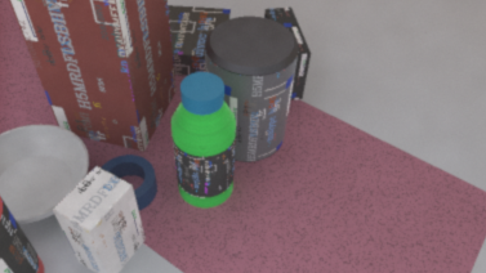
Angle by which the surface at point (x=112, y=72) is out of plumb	0 deg
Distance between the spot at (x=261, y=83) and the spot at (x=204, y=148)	6.7cm
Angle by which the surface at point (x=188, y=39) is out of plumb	90 deg
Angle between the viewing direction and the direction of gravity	42 deg
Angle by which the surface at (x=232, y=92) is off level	90 deg
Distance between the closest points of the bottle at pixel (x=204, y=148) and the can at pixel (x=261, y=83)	0.9cm
